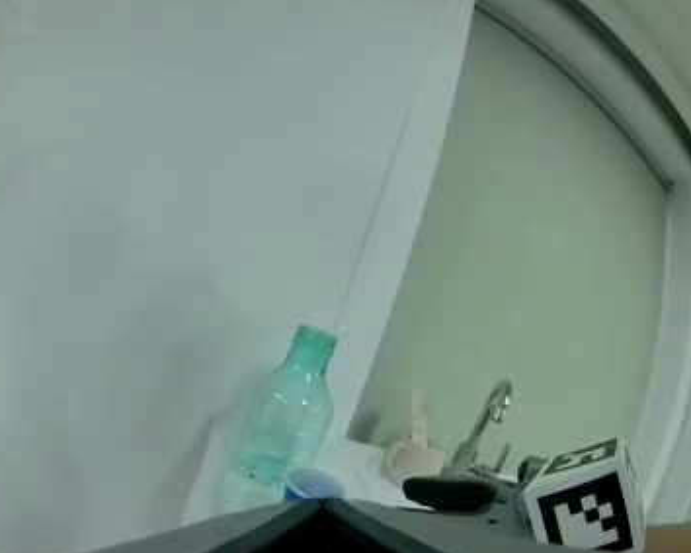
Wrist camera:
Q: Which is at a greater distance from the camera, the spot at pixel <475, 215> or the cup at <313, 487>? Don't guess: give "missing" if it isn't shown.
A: It would be the spot at pixel <475, 215>.
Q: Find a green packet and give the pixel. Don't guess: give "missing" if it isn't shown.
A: missing
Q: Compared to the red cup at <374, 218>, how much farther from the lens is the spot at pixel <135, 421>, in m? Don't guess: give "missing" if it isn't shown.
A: missing
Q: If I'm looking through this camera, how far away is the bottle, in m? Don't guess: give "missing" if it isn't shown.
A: About 0.363 m from the camera.
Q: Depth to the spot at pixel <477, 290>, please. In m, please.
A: Close to 0.842 m.
